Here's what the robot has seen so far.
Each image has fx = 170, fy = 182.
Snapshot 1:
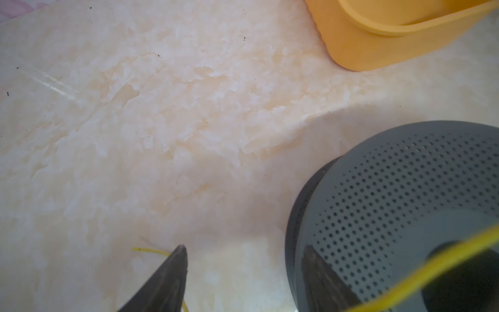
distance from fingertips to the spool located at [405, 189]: 11 cm
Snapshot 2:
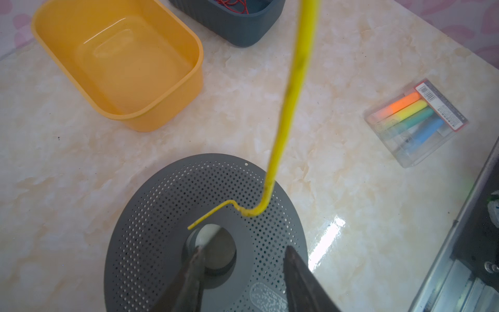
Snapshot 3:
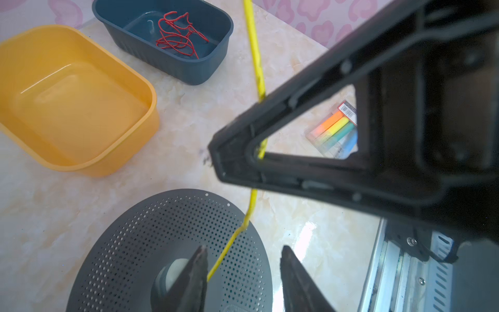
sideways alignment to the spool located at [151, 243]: 10 cm to the left
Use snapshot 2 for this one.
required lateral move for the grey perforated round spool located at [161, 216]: Left
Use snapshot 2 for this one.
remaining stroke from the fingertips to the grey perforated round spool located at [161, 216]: 8 cm
